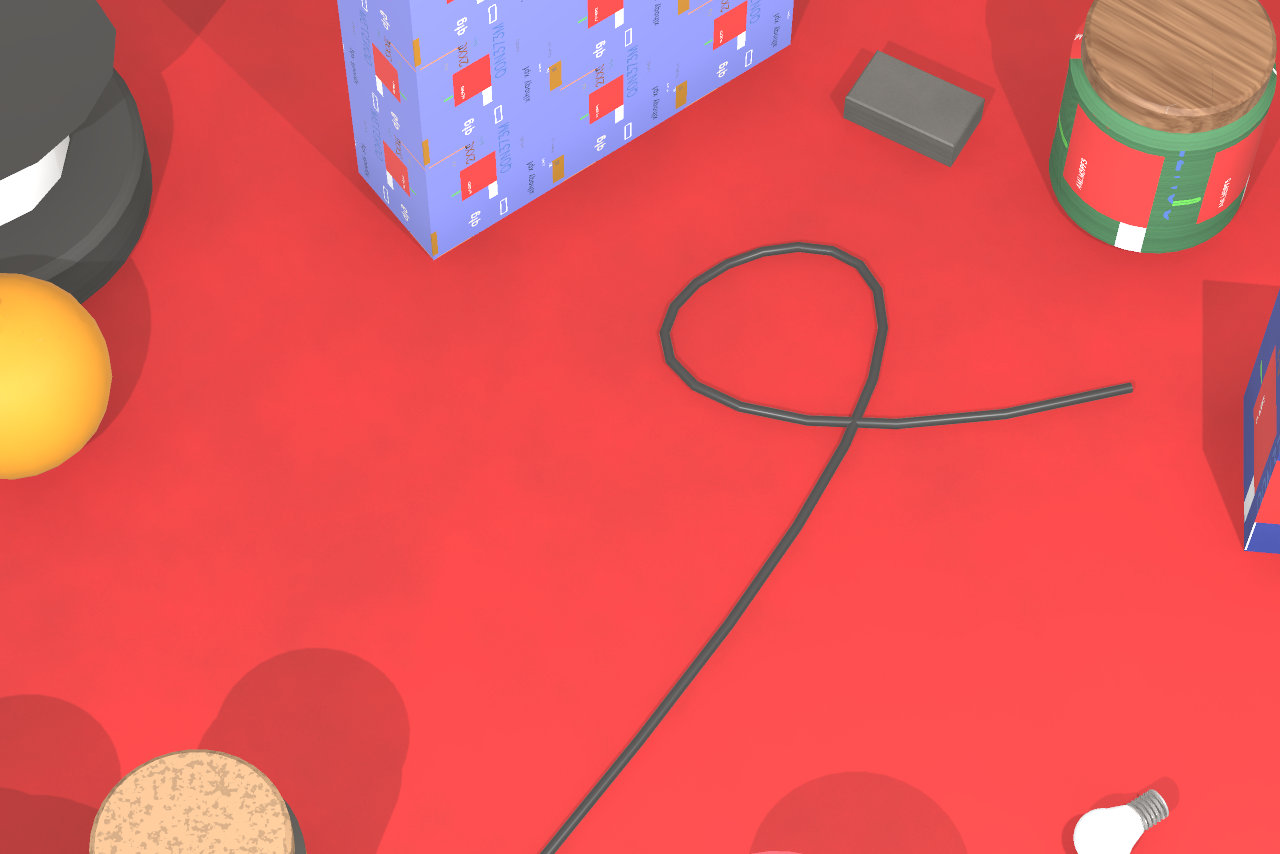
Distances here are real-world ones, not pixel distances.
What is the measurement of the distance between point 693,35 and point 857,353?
5.73 inches

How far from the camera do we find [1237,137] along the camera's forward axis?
120.1 cm

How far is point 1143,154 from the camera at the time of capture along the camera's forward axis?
47.41 inches

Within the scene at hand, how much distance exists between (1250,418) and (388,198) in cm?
35.4

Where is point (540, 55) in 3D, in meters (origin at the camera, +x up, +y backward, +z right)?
(0.142, -1.199, -0.038)

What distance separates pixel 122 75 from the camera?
130.9 centimetres

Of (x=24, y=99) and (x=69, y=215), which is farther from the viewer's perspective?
(x=69, y=215)

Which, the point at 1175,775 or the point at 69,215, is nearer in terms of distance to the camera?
the point at 1175,775

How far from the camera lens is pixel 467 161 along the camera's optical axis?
122.2cm

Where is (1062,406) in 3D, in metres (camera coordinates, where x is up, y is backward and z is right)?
(0.008, -1.227, 0.166)

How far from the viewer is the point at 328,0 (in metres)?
1.329

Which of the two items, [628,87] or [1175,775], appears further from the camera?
[628,87]

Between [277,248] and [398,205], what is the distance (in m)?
0.052

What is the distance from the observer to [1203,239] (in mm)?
1259

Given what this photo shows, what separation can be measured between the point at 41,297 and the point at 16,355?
2.9 centimetres

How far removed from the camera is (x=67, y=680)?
3.827 feet

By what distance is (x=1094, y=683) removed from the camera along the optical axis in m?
1.168
